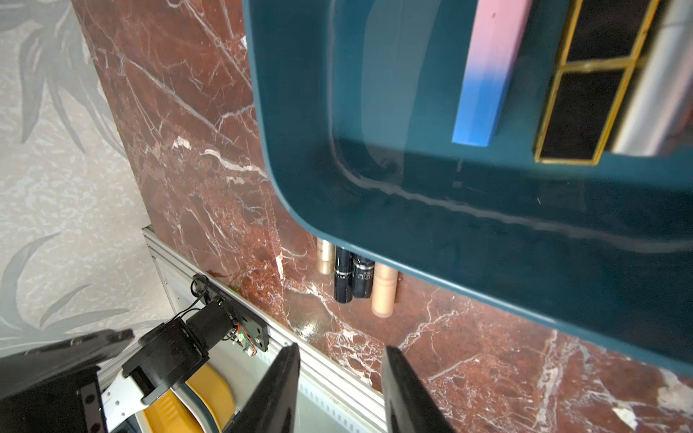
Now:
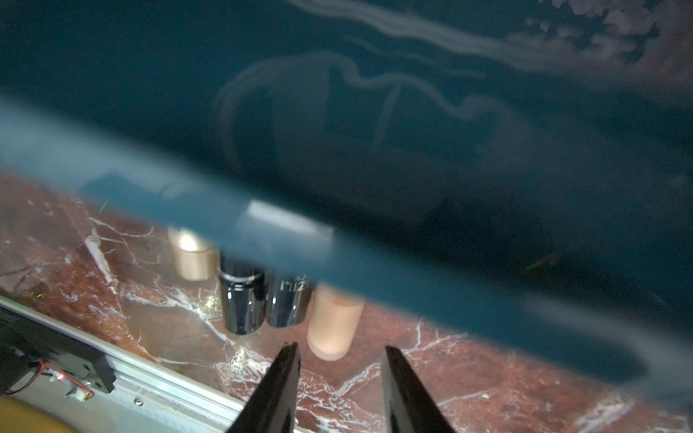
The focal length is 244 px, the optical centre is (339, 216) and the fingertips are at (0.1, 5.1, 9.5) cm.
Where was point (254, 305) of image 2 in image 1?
[348, 290]
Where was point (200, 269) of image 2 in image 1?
[326, 269]
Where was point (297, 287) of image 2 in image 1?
[367, 276]
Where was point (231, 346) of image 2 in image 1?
[335, 320]
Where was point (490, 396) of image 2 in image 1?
[480, 360]
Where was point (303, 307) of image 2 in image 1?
[370, 290]
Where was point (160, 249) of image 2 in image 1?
[308, 262]
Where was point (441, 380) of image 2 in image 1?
[449, 347]
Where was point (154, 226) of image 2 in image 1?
[307, 251]
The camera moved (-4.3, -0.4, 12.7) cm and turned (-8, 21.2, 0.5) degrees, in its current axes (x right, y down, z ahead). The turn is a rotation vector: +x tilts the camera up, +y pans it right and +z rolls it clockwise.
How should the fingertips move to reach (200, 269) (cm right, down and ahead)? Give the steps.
Same point in image 1: (326, 269)
Lens distortion: small
With the camera's turn undone = (326, 269) rotated by (8, -21.2, -0.5) degrees = (231, 238)
Disparity in x = 231 − 200 = 31 px
Pixels from centre = 231 − 339 = -108 px
Depth = (focal length × move right − pixels from centre × move ahead) / disparity = (244 × (-4.3) − (-108) × 12.7) / 31 = (-1049.2 − (-1371.6)) / 31 = 322.4 / 31 = 10.4 cm
Right of the camera = (x − centre x) × depth / focal length = (200 − 339) × 10.4 / 244 = -5.9 cm
Down from the camera = (y − centre y) × depth / focal length = (269 − 216) × 10.4 / 244 = 2.3 cm
Offset = (right, down, depth) − fingertips = (-5.9, 2.3, 10.4) − (0.1, 5.1, 9.5) = (-6.0, -2.8, 0.9) cm
If I closed now, would that point be between the fingertips? no
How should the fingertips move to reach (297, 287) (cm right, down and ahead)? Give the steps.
Same point in image 1: (367, 276)
Lens distortion: small, but non-square pixels can throw off triangulation
Estimated depth ≈ 9.4 cm
Right of the camera ≈ -1.6 cm
Down from the camera ≈ 2.5 cm
Offset = (right, down, depth) − fingertips = (-1.6, 2.5, 9.4) − (0.1, 5.1, 9.5) = (-1.7, -2.6, -0.1) cm
If I closed now, would that point be between the fingertips? no
